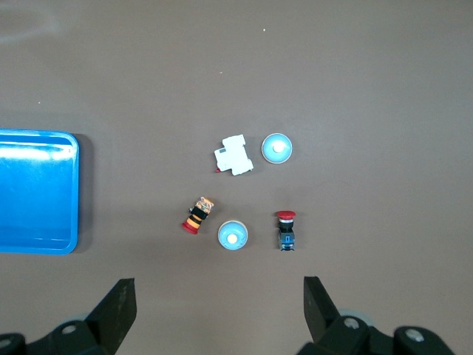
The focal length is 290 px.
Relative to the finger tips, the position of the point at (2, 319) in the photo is lower.
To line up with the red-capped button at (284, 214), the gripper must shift right.
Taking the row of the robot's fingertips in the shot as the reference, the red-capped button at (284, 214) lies above it.
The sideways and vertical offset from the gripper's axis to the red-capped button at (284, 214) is 4.4 inches right and 2.5 inches down.
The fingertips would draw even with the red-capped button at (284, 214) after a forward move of 16.5 inches.
